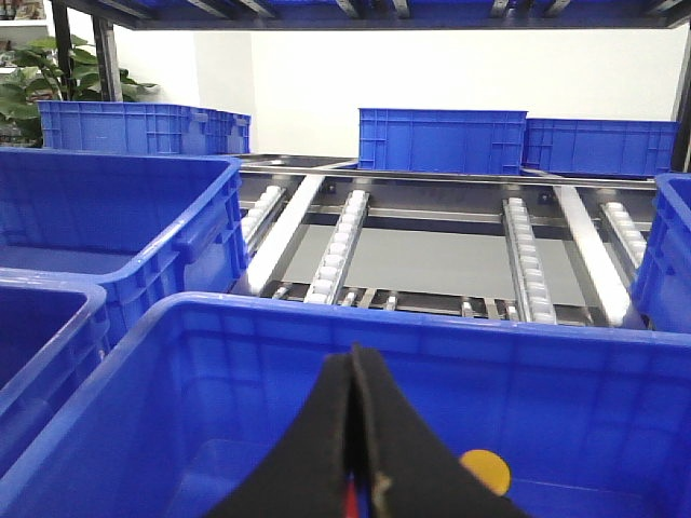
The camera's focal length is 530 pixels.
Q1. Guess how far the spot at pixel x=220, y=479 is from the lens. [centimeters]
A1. I'd estimate 47.3 centimeters.

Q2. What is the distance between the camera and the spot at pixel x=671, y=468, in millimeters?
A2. It's about 415 millimeters away.

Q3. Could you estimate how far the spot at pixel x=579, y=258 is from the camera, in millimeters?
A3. That's 796 millimeters.

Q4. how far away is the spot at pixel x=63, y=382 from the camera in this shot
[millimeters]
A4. Around 391 millimeters.

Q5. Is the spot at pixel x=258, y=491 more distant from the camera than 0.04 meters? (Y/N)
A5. Y

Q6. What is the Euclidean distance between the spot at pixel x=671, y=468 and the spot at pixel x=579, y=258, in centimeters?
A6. approx 42.3 centimeters

